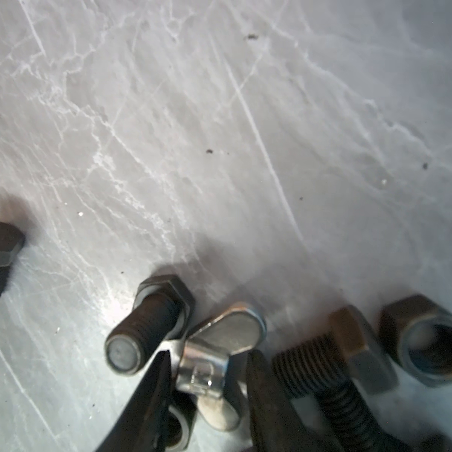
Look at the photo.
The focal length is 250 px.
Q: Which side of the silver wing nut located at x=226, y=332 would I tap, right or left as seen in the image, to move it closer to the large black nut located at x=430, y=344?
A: left
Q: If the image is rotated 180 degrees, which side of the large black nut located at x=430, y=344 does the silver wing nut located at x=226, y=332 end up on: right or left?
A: right
